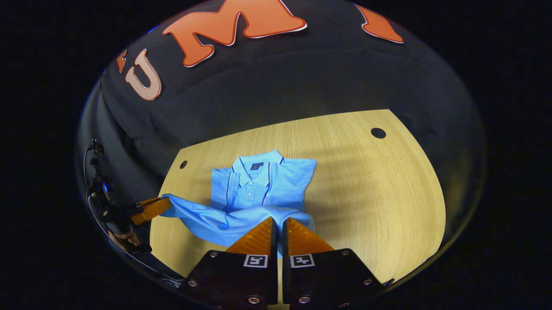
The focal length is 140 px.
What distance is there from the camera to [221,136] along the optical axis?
57.7cm

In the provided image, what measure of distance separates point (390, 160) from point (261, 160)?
0.38 metres

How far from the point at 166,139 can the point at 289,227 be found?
74.8cm

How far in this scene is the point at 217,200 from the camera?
14.26 inches

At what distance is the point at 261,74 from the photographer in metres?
0.31

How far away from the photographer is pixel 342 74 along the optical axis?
0.947ft

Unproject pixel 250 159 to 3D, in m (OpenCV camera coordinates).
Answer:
(-0.085, 0.002, 0.438)

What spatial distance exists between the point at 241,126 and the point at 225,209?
0.36 m

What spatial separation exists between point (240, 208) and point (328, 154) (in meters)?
0.29

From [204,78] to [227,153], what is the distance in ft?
1.05

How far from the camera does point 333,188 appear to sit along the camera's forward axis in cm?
29.7

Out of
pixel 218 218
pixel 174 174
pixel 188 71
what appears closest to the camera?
pixel 218 218

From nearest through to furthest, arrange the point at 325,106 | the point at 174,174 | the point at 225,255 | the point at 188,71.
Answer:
the point at 225,255 < the point at 188,71 < the point at 325,106 < the point at 174,174

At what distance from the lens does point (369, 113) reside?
1.382 feet

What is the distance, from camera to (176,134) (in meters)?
0.53

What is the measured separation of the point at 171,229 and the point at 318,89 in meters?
0.73

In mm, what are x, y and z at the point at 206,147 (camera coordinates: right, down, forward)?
(-320, -56, 573)

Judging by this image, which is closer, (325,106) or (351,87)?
(351,87)

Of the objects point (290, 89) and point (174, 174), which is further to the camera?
point (174, 174)

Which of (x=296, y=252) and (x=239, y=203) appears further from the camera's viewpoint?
(x=239, y=203)

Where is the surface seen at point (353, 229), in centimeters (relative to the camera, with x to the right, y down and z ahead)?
(15.8, 16.6, 21.8)

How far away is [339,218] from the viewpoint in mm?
246

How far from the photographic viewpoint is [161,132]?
0.50m
